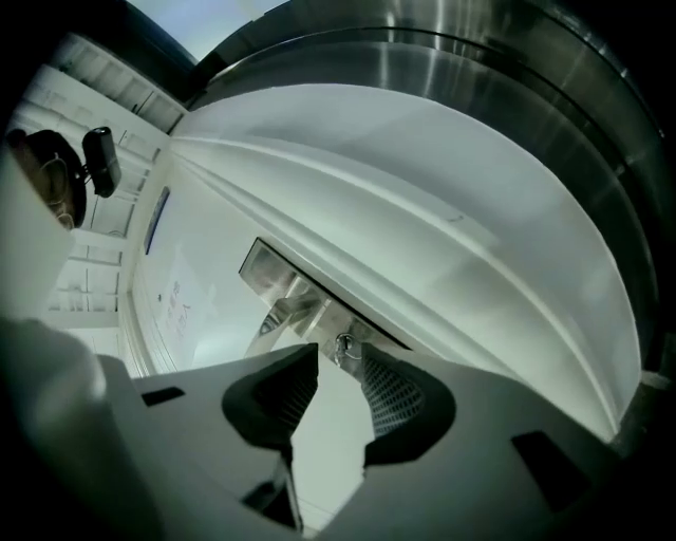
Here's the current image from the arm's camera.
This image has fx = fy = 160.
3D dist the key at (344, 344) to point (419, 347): 8.1 centimetres
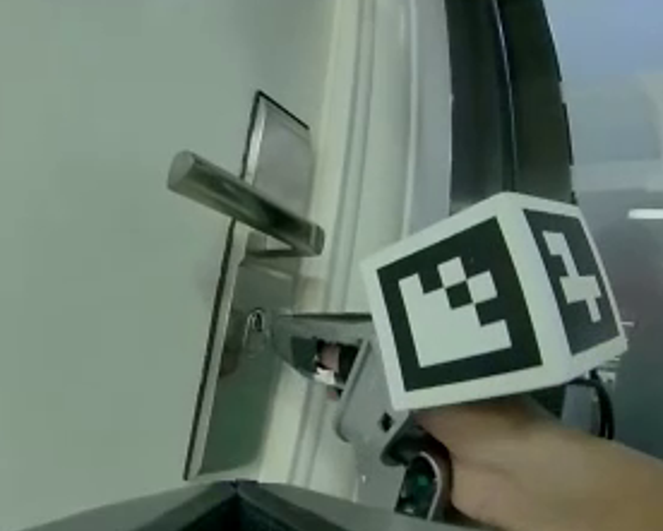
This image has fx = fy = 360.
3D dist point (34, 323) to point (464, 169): 64.2 centimetres
